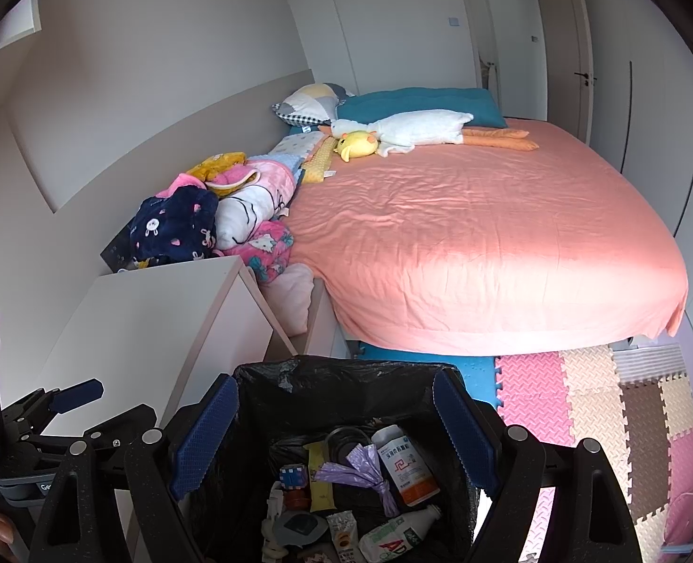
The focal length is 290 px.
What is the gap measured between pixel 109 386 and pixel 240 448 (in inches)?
8.75

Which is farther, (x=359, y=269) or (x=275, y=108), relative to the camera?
(x=275, y=108)

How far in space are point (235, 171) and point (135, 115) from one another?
1.363 ft

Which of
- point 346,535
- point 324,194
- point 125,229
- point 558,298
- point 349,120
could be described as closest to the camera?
point 346,535

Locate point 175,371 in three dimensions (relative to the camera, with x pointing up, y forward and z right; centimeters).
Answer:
(-10.7, 29.5, -20.8)

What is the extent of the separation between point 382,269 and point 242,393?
532 mm

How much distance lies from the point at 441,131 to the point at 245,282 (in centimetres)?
128.8

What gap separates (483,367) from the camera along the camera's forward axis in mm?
959

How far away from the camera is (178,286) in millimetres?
414

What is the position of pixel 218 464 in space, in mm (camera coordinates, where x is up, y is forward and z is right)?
(-244, 305, -172)

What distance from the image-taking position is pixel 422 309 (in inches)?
33.14

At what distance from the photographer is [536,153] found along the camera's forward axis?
43.51 inches

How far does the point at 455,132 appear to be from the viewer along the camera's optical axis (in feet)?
4.16

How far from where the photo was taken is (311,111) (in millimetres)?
1548

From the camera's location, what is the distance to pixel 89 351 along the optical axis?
0.36 m

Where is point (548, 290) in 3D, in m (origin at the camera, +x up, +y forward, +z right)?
(-0.016, 0.700, 0.592)

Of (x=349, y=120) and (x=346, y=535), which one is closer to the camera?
(x=346, y=535)

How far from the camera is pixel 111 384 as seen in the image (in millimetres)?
295

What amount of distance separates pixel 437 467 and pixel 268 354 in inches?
14.59

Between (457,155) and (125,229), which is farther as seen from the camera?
(457,155)

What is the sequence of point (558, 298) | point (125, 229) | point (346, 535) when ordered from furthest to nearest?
1. point (558, 298)
2. point (125, 229)
3. point (346, 535)

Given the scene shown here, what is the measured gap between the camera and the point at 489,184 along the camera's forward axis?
3.192 feet

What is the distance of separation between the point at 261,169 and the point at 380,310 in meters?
0.63
